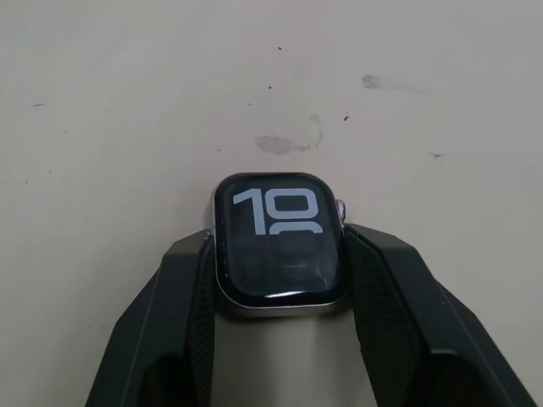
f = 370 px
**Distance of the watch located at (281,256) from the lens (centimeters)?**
9.1 cm

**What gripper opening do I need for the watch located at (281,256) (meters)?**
0.033 m

